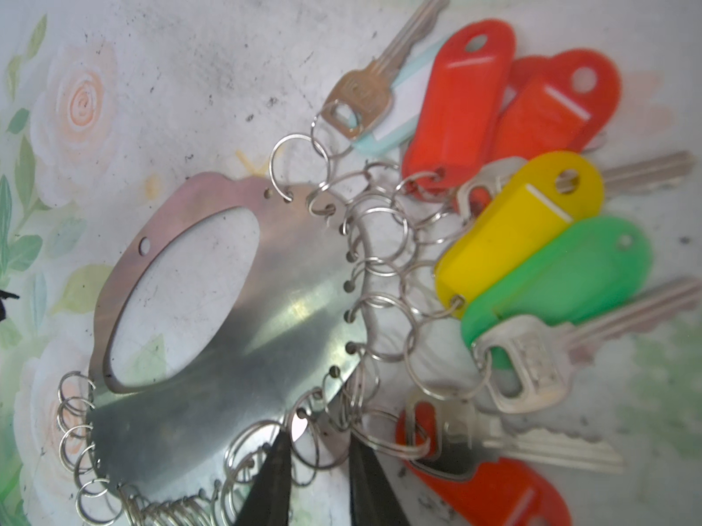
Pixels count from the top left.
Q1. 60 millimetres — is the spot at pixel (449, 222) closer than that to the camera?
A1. no

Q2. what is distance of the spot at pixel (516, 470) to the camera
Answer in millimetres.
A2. 85 millimetres

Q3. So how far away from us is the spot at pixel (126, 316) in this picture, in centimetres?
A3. 13.9 centimetres

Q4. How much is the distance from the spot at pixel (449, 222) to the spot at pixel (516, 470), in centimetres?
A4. 6.9 centimetres

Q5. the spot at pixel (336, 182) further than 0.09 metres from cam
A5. yes

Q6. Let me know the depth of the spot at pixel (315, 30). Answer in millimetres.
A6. 119 millimetres

